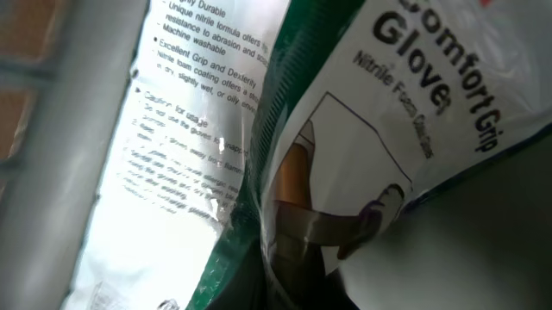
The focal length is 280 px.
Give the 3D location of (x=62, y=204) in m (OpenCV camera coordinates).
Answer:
(-0.091, 0.021, 0.116)

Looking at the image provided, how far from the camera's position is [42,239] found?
0.118 m

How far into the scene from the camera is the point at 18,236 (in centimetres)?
11.4

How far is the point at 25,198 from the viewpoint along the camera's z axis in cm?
11.0

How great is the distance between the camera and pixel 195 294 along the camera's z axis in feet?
0.374

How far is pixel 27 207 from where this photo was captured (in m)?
0.111

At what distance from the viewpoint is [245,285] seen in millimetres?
63

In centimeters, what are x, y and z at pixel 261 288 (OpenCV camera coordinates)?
(-0.4, 3.3, 7.0)

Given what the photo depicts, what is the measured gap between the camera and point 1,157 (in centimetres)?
9.9

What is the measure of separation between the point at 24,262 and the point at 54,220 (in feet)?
0.077

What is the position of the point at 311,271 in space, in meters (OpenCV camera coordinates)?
(0.008, 0.028, 0.067)

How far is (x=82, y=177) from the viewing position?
0.384 ft

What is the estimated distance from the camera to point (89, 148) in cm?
11.6
